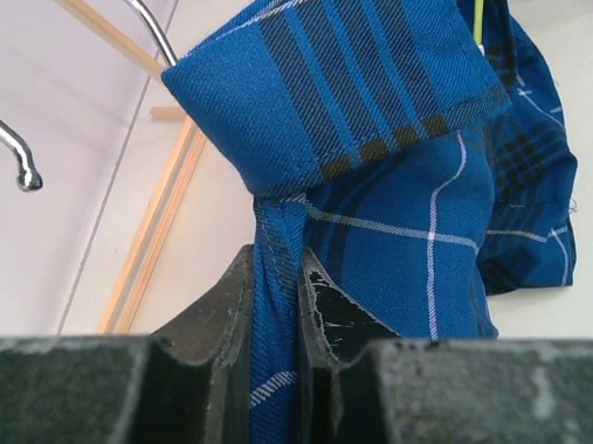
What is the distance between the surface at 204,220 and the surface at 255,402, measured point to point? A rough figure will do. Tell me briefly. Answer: About 524 mm apart.
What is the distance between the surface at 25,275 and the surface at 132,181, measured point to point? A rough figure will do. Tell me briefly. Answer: About 216 mm apart.
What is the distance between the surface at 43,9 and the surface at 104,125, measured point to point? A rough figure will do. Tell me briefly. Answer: About 203 mm apart.
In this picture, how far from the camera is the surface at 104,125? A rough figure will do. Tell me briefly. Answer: 790 mm from the camera.
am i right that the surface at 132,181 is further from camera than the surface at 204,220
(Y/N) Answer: Y.
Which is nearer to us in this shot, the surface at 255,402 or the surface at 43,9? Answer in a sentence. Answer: The surface at 255,402 sits closer.
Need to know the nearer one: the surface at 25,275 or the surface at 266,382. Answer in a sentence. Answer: The surface at 266,382 is nearer the lens.
